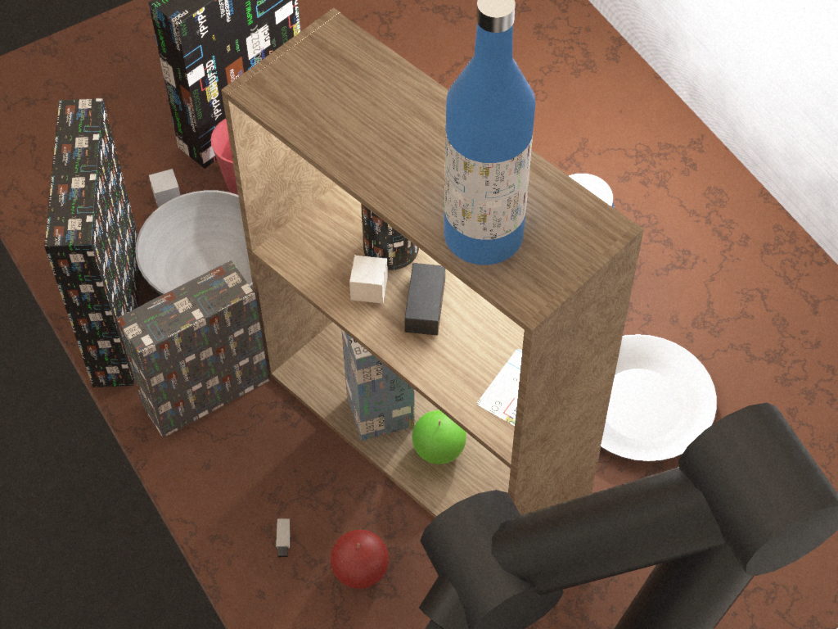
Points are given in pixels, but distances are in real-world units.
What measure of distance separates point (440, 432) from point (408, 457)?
0.240 feet

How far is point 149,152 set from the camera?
2.23 metres

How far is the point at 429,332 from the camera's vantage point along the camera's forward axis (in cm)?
171.9

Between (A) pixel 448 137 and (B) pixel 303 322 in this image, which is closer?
(A) pixel 448 137

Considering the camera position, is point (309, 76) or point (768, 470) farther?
point (309, 76)

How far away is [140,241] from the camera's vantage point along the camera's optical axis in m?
2.07

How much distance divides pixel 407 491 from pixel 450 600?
481mm

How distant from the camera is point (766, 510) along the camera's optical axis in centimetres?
124.7

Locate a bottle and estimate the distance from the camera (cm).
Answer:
(488,144), 130.0 cm

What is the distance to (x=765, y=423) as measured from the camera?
1.29 metres

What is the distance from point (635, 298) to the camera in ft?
6.85

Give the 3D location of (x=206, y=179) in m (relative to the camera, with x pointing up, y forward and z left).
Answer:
(0.192, 2.205, 0.304)

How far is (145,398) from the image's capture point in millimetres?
1939

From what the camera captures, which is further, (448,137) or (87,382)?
(87,382)

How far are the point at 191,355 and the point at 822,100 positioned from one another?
0.86 metres

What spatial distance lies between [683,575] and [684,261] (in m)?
0.82

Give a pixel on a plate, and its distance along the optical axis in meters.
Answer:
[657, 400], 1.996 meters

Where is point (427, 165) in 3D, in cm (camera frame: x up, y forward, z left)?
(14.6, 151.2, -0.8)

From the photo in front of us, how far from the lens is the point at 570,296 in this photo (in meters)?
1.43
